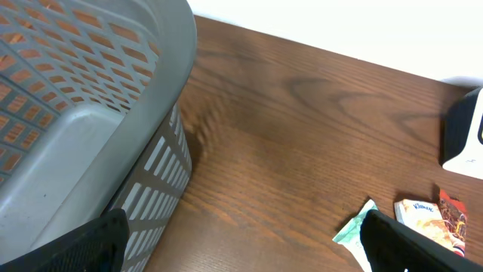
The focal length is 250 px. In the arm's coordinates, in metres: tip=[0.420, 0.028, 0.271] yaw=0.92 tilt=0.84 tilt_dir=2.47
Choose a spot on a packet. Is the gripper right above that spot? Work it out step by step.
Packet: pixel (451, 208)
Spot straight below the gripper: (236, 232)
Gap right in the image ≈ 0.308 m
Gap up in the image ≈ 0.033 m
Image right, in the arm's axes = (cos(yaw), sin(yaw)) = (cos(0.92), sin(0.92)) = (0.606, 0.796)
Image up, in the arm's axes = (-sin(yaw), cos(yaw)) = (-0.796, 0.606)
Move = gap right × image right + gap up × image up = 0.308 × (0.606, 0.796) + 0.033 × (-0.796, 0.606) = (0.160, 0.265) m
Goal = tip + move = (0.420, 0.028) + (0.160, 0.265) = (0.580, 0.293) m
Length of the move = √(0.160² + 0.265²) = 0.310 m
Lined up (within 0.02 m)? 0.310 ≥ 0.02, so no
